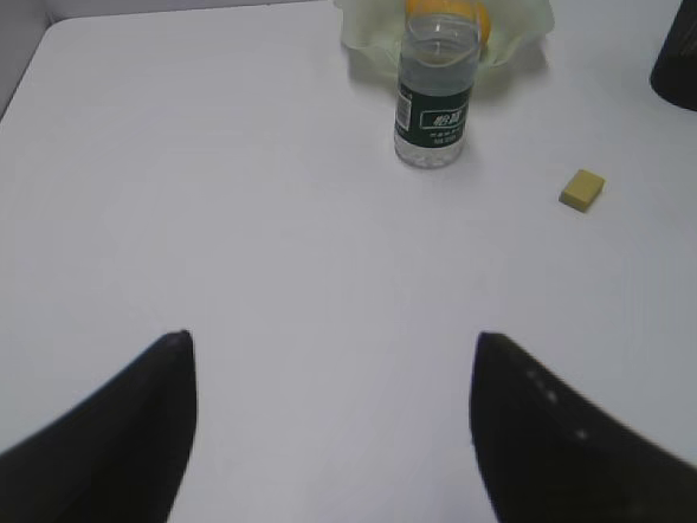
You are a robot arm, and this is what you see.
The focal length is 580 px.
If this photo were rotated 90 degrees counterclockwise, would the small yellow eraser near (585, 186) be above or below the bottle near (440, 50)?
above
After releasing the bottle near (440, 50), which way in the camera image should the wrist move to get to the small yellow eraser near (585, 186), left or right?
right
